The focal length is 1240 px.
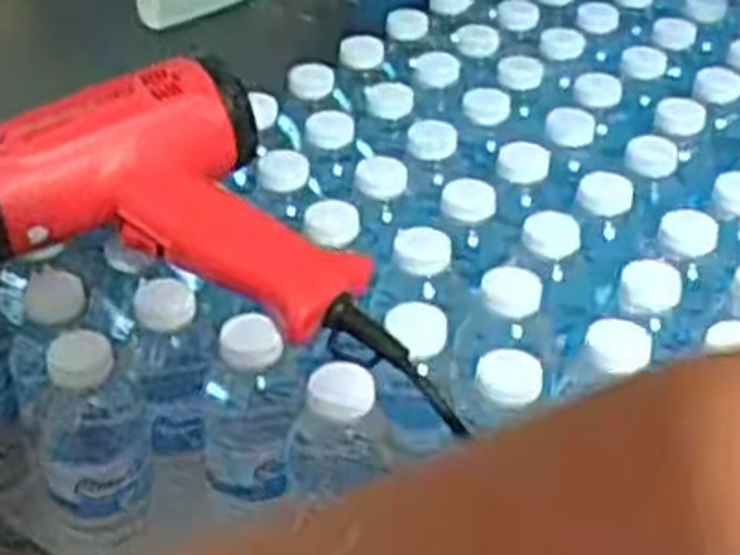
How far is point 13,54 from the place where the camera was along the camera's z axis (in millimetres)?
910

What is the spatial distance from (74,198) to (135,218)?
33mm

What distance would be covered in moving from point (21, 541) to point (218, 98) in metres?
0.259

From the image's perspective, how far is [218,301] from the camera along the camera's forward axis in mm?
659

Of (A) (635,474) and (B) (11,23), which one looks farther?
(B) (11,23)

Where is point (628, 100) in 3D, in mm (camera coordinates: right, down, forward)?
(178, -122, 856)

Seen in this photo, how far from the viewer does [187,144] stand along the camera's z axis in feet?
2.133

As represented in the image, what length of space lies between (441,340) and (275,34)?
364 mm

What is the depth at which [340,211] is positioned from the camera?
2.292ft

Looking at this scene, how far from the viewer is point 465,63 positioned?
87.8 cm

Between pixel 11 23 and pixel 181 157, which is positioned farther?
pixel 11 23

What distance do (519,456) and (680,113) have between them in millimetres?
516

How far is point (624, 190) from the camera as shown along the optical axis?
2.386 ft

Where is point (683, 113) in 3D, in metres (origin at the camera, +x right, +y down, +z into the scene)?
(0.201, -0.105, 0.795)

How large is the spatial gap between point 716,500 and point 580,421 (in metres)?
0.040

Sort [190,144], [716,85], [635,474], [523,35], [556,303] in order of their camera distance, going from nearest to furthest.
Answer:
[635,474], [190,144], [556,303], [716,85], [523,35]

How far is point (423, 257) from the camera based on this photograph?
68.0 centimetres

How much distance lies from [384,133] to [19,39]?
299mm

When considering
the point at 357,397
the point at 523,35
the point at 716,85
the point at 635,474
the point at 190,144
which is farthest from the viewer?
the point at 523,35

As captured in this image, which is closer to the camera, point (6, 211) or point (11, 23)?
point (6, 211)

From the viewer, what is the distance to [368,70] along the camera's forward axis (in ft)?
2.870

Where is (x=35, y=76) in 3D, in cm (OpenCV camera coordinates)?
(-24.5, -14.8, 90.0)

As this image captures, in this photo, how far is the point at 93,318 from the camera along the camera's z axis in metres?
0.739
